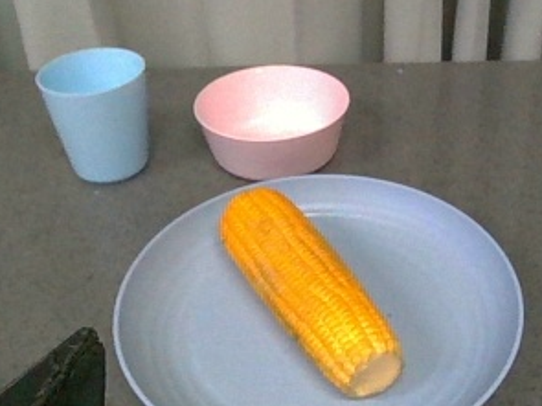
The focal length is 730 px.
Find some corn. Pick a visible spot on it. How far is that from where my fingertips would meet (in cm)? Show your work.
Where the fingertips would meet: at (401, 345), depth: about 10.0 cm
Corn: at (305, 291), depth: about 38.2 cm
Ahead = object depth - fingertip depth = 38.2 - 10.0 = 28.2 cm
Right of the fingertips: about -2.8 cm
Down from the fingertips: about 3.5 cm
Straight-line distance = sqrt(ahead^2 + right^2 + down^2) = sqrt(28.2^2 + (-2.8)^2 + 3.5^2) = 28.6 cm
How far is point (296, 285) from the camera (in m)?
0.386
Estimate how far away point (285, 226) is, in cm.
41.9
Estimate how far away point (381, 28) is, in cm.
73.2
